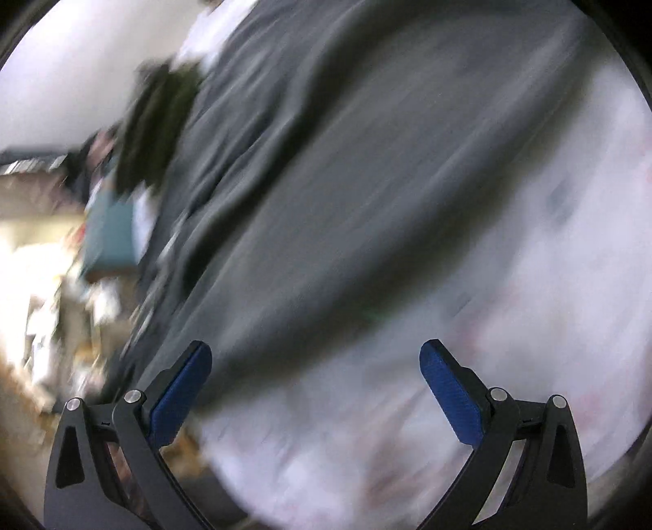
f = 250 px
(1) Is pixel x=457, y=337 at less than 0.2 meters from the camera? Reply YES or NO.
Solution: YES
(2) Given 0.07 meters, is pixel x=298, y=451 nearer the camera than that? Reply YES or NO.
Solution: NO
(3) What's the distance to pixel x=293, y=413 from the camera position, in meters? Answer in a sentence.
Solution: The range from the camera to pixel x=293, y=413 is 0.172 meters.
